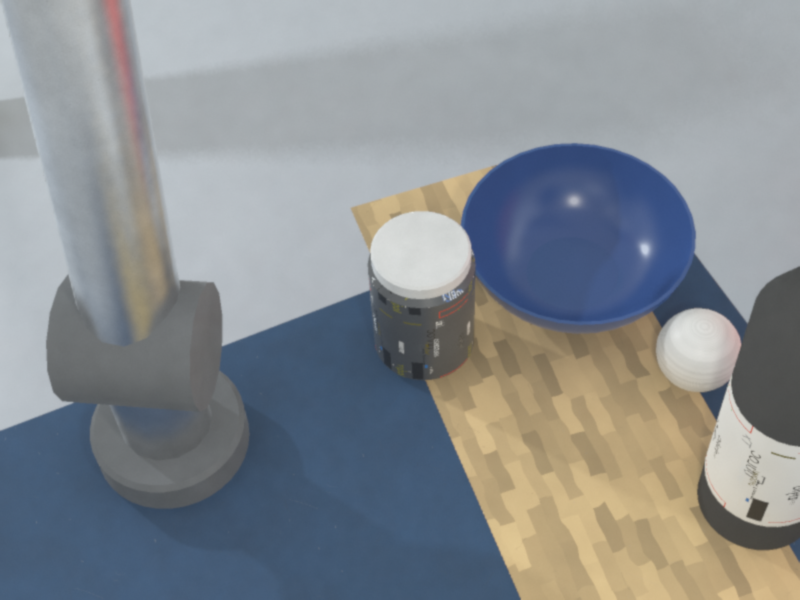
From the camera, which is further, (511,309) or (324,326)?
(324,326)

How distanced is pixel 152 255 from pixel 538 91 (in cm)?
145.0

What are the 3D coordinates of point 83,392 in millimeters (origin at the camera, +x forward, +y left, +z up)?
(895, 220, -64)

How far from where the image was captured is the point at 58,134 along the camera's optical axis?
2.493 ft

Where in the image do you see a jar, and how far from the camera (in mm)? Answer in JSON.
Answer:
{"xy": [422, 295], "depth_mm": 966}

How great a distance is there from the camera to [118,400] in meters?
0.902

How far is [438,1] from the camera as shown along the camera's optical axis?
7.668 ft

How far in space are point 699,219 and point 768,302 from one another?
1.250m

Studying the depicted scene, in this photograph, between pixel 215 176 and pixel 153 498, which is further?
pixel 215 176

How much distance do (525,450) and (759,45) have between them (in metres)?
1.441

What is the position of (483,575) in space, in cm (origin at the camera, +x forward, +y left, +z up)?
(95.9, -6.2, -20.6)

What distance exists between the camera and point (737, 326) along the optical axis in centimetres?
108.3

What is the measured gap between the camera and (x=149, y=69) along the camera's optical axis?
226.1cm

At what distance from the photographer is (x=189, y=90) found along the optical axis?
2.226 meters

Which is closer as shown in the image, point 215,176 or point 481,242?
point 481,242

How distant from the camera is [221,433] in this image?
1.000 metres

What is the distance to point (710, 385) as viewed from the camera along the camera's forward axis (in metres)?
1.010

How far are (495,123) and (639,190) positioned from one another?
105.1cm
